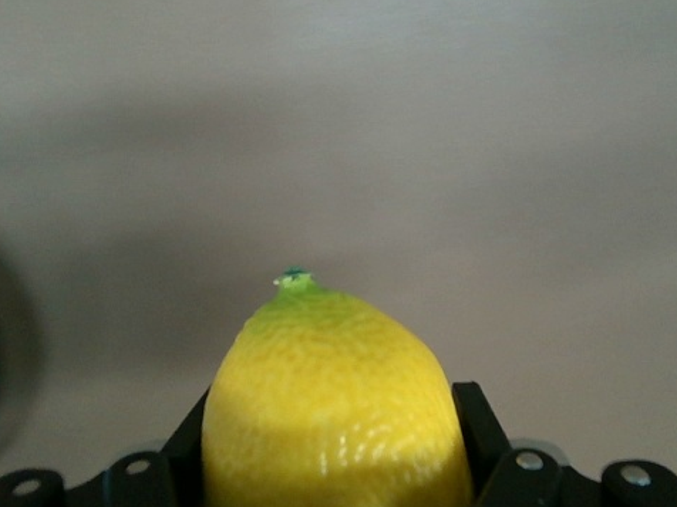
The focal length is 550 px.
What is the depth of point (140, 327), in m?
0.295
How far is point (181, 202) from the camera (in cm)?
28.2
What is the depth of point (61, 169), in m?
0.268
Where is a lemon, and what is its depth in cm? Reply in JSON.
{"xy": [333, 438], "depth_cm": 9.8}
